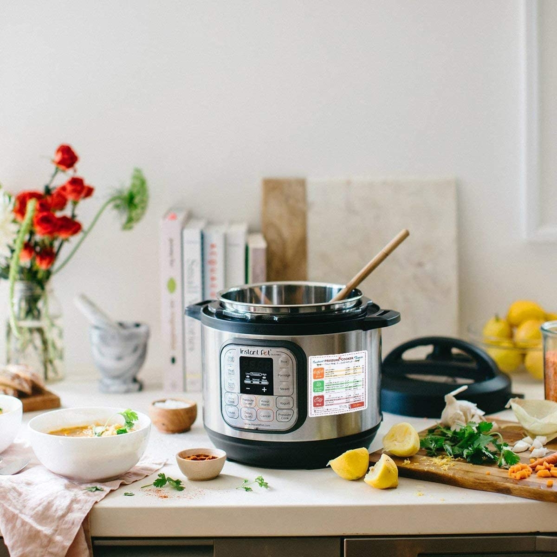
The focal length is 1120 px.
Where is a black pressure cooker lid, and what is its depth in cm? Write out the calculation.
Pixel: (441, 378)
Opposite edges: (382, 378), (508, 378)
Span in pixels = 508 − 382 = 126 px
Actual span ≈ 22.1 cm
Depth = focal length × actual span / span in pixels = 1120 × 22.1 / 126 = 196.4 cm
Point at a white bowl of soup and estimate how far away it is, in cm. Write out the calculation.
Pixel: (86, 446)
Opposite edges: (30, 440), (146, 443)
Span in pixels = √((146 − 30)² + (443 − 440)²) = 116 px
Actual span ≈ 16.6 cm
Depth = focal length × actual span / span in pixels = 1120 × 16.6 / 116 = 160.3 cm
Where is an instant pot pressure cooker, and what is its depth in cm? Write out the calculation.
Pixel: (290, 372)
Opposite edges: (203, 402), (398, 320)
Span in pixels = √((398 − 203)² + (402 − 320)²) = 212 px
Actual span ≈ 31.3 cm
Depth = focal length × actual span / span in pixels = 1120 × 31.3 / 212 = 165.4 cm
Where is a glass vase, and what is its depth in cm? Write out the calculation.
Pixel: (36, 331)
Opposite edges: (28, 281), (45, 379)
Span in pixels = √((45 − 28)² + (379 − 281)²) = 99 px
Actual span ≈ 18.8 cm
Depth = focal length × actual span / span in pixels = 1120 × 18.8 / 99 = 212.7 cm
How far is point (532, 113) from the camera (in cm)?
221.0
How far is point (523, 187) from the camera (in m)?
2.241
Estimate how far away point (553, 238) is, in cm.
223.4
